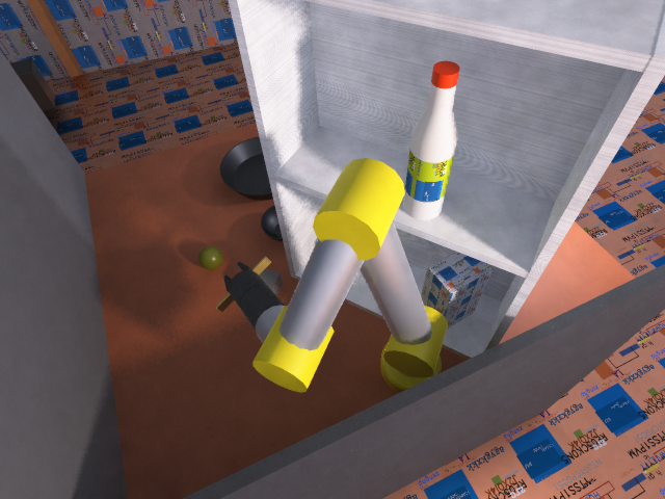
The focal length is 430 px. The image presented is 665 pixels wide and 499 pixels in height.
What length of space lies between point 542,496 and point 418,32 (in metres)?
1.42

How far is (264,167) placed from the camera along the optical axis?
4.001 feet

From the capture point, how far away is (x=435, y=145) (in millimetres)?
542

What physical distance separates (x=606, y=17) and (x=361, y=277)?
67.0 centimetres

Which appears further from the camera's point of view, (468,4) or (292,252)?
(292,252)

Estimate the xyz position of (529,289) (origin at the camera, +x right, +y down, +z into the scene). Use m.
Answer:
(0.283, 0.057, 0.613)

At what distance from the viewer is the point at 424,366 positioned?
2.312 feet

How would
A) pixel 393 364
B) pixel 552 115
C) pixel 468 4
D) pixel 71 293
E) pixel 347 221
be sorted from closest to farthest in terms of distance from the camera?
1. pixel 468 4
2. pixel 347 221
3. pixel 552 115
4. pixel 393 364
5. pixel 71 293

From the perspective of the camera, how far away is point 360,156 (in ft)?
2.46

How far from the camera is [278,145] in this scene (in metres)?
0.71

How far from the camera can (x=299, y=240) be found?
0.93m

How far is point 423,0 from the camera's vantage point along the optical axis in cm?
41.9

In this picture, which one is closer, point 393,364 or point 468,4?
point 468,4

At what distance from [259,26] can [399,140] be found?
295 mm

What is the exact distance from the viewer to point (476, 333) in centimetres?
87.2

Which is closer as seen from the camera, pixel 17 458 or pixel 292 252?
pixel 17 458

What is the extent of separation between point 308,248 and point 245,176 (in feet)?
1.16

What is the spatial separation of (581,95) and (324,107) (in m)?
0.41

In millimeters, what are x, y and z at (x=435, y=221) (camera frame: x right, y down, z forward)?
(158, -42, 651)

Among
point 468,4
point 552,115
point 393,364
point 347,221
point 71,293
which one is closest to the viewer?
point 468,4

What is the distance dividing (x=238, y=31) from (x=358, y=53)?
196 millimetres

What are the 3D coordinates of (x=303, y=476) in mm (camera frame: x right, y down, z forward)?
(-42, 336, 632)

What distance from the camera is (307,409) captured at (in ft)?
2.66
